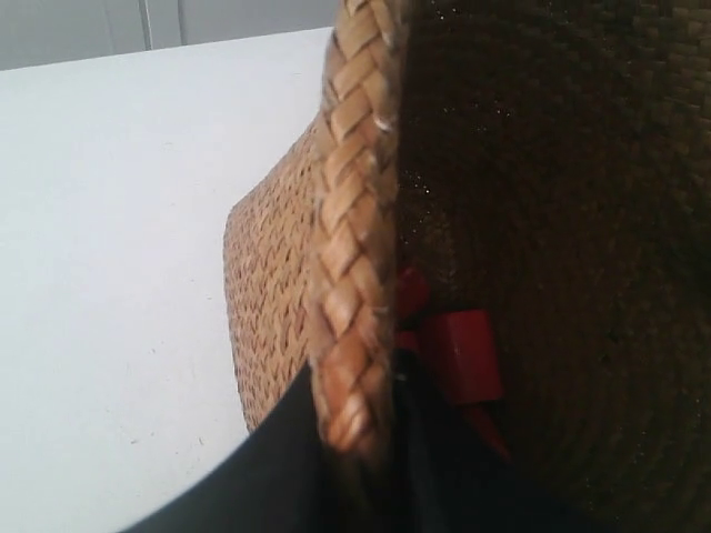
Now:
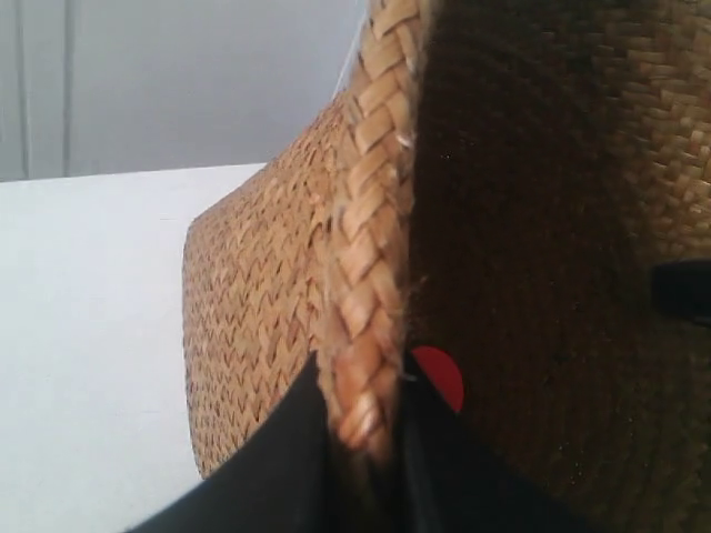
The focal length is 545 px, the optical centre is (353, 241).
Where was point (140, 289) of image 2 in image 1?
[287, 142]
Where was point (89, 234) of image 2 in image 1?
[237, 101]
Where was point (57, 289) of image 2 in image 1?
[220, 144]
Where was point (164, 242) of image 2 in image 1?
[301, 105]
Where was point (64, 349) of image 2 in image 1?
[235, 188]
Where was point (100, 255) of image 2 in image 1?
[249, 117]
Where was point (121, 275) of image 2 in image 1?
[269, 132]
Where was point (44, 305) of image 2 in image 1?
[213, 156]
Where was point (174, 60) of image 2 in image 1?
out of view
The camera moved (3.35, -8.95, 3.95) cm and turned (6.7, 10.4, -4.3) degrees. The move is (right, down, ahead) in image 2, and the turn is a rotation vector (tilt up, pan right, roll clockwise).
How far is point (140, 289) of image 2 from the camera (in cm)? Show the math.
In image 1: (287, 142)
Lens distortion: small
With the camera's turn undone = (287, 142) rotated by (-6.7, -10.4, 4.3) degrees = (191, 196)
Shift in y = 196 - 289 = -93 px
Pixels from centre = 196 - 241 = -45 px
Depth = (focal length * move down - pixels from centre * move ahead) / shift = (545 * (-8.95) - (-45) * 3.95) / (-93) = (-4877.75 - (-177.75)) / (-93) = -4700 / (-93) = 50.5 cm
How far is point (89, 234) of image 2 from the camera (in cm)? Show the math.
In image 1: (237, 101)
Lens distortion: small
With the camera's turn undone = (237, 101) rotated by (-6.7, -10.4, 4.3) degrees = (142, 149)
Shift in y = 149 - 234 = -85 px
Pixels from centre = 149 - 241 = -92 px
Depth = (focal length * move down - pixels from centre * move ahead) / shift = (545 * (-8.95) - (-92) * 3.95) / (-85) = (-4877.75 - (-363.4)) / (-85) = -4514.35 / (-85) = 53.1 cm
